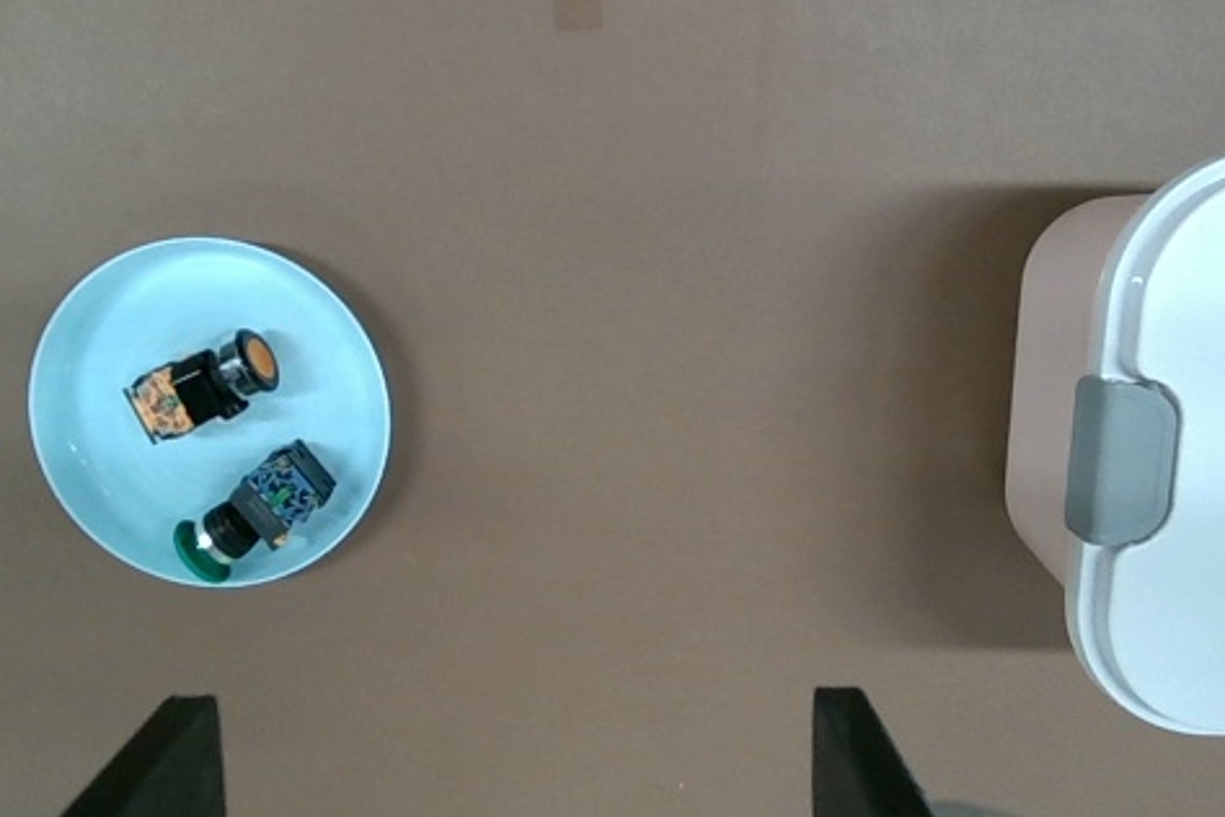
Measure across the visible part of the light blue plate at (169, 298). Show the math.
Real size ≈ 18.4 cm
Edge pixels: (29, 412), (388, 412)
Size in the image = 388 − 29 = 359 px
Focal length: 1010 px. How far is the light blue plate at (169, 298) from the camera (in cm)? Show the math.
Depth = focal length × real size / size in the image = 1010 × 18.4 / 359 = 51.8 cm
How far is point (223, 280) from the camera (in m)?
0.518
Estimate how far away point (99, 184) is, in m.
0.512
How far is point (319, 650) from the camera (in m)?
0.555
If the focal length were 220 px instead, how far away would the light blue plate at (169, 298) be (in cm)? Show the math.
Depth = focal length × real size / size in the image = 220 × 18.4 / 359 = 11.3 cm
